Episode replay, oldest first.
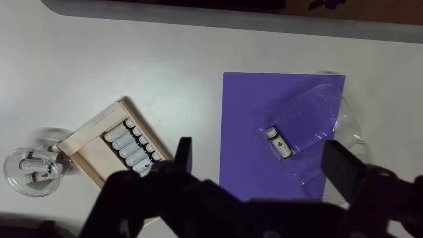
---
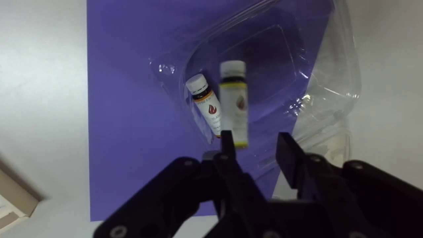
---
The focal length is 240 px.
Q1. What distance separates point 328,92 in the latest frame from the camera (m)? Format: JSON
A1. {"answer_m": 0.326}

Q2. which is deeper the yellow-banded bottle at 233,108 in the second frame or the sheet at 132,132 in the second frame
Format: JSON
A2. {"answer": "sheet"}

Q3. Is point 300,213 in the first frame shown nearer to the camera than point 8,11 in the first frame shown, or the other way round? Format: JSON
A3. {"answer": "point 300,213 in the first frame shown"}

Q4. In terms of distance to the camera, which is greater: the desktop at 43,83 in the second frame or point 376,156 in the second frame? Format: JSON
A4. {"answer": "point 376,156 in the second frame"}

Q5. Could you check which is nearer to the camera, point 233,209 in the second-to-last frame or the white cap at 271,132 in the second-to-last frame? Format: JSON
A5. {"answer": "point 233,209 in the second-to-last frame"}

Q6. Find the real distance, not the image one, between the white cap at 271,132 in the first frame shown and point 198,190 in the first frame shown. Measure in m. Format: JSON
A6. {"answer_m": 0.450}

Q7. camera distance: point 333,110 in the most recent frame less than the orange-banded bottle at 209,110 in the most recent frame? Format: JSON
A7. {"answer": false}

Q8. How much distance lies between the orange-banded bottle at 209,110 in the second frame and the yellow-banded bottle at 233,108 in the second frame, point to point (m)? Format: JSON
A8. {"answer_m": 0.033}

